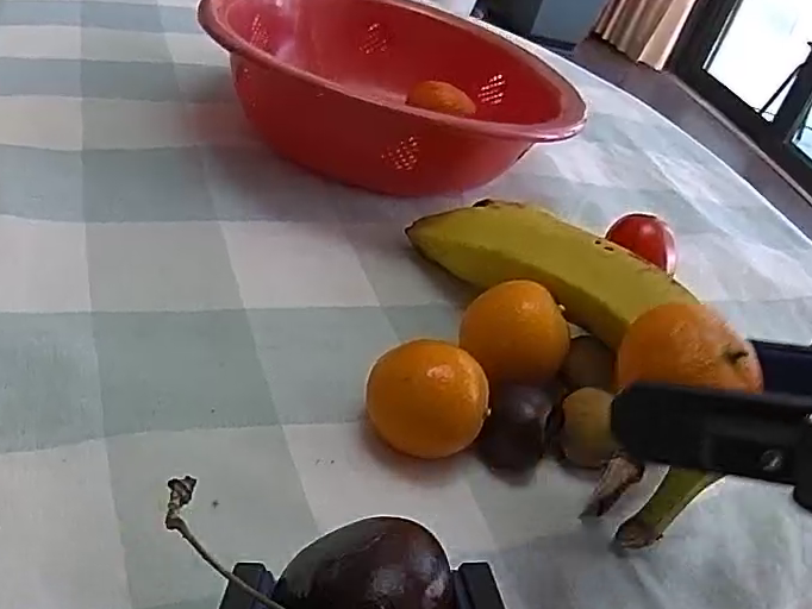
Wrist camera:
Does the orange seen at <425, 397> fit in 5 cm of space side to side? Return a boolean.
True
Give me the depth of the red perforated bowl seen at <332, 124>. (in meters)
0.290 m.
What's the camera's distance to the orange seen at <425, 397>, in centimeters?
22.3 cm.
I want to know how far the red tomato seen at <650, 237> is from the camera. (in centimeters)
27.8 cm.
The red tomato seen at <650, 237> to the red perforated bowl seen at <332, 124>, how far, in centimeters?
13.8 cm.
